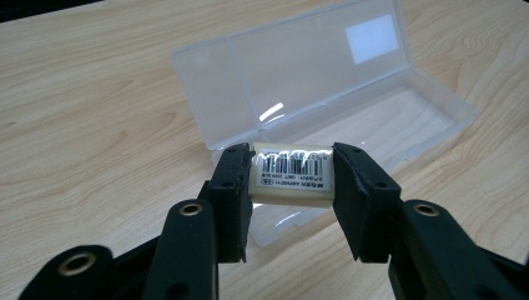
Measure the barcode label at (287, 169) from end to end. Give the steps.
Real span ~ 2.5 cm
Endpoints: (258, 169), (329, 170)
Span in the image = sqrt((329 - 258)**2 + (170 - 169)**2) = 71 px
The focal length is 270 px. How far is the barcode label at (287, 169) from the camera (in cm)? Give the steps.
Distance from the camera = focal length * real span / span in the image = 270 * 2.5 / 71 = 9.5 cm
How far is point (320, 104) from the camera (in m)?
0.228
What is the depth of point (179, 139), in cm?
22.2
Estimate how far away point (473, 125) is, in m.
0.244
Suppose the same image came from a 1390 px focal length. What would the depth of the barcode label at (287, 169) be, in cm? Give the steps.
Distance from the camera = focal length * real span / span in the image = 1390 * 2.5 / 71 = 48.9 cm
